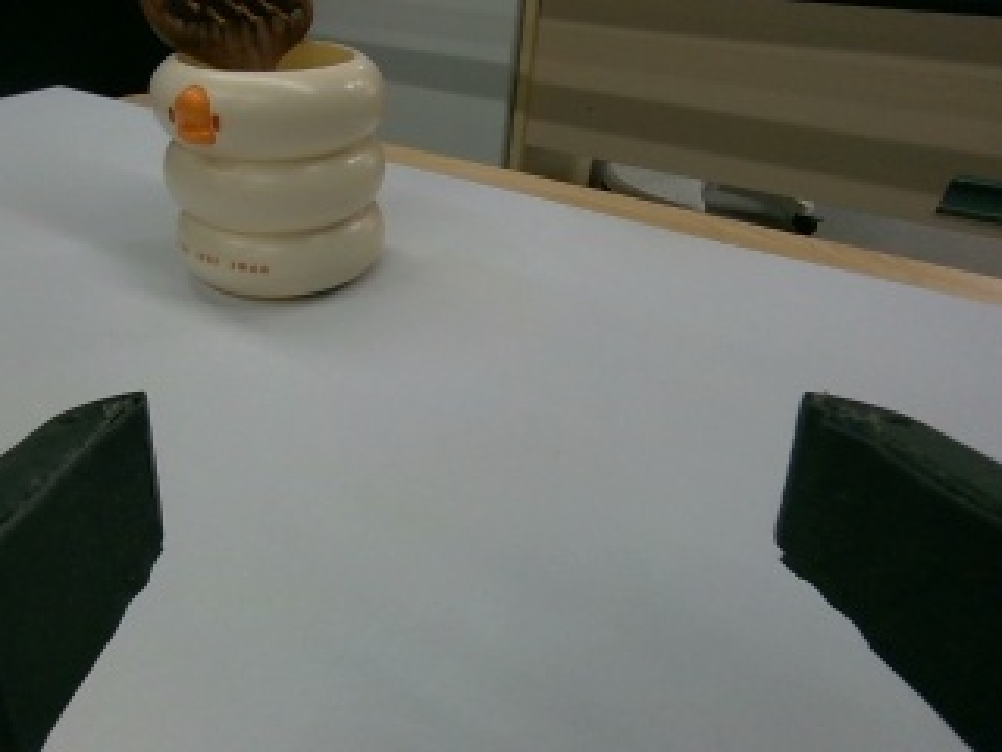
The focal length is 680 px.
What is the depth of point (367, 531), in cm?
20.6
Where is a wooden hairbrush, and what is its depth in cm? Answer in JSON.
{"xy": [239, 36], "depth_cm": 28.2}
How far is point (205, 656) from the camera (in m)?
0.17
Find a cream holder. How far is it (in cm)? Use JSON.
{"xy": [277, 155], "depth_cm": 27.7}
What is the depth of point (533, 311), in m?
0.32
